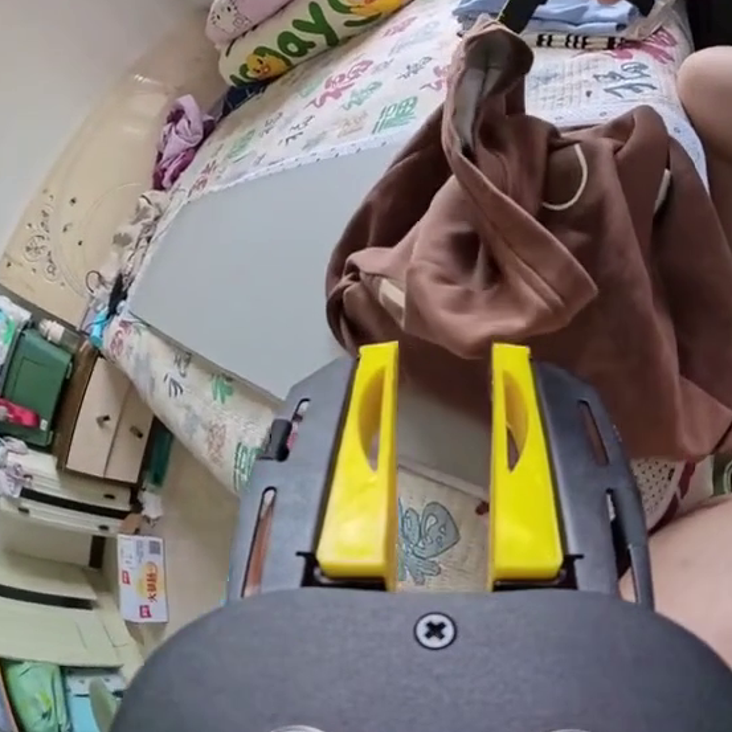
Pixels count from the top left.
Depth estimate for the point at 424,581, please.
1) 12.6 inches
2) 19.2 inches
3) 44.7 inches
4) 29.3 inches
1) 12.6 inches
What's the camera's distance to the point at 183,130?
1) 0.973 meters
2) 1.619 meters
2) 1.619 meters
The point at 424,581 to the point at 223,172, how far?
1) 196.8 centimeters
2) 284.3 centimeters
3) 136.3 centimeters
3) 136.3 centimeters
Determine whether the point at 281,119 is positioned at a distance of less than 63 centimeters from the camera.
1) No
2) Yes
1) No
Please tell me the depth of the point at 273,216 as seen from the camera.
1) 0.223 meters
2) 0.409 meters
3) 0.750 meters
3) 0.750 meters
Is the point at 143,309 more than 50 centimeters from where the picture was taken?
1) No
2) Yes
2) Yes
